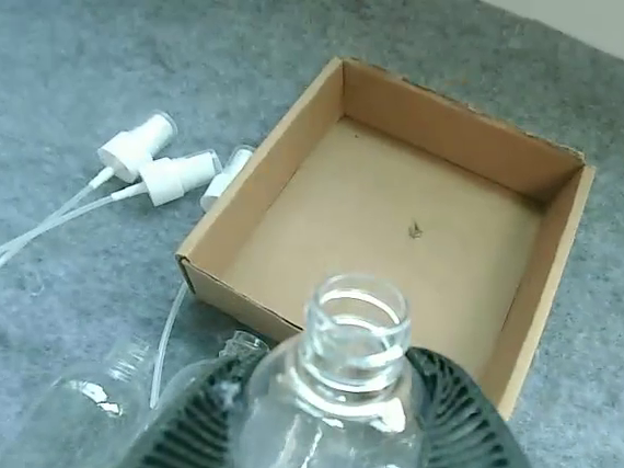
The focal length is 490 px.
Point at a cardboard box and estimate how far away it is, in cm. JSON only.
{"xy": [381, 178], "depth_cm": 29.0}
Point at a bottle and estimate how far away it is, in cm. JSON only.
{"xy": [327, 449], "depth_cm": 10.2}
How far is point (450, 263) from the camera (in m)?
0.268
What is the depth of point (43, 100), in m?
0.297
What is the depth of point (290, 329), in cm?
20.7
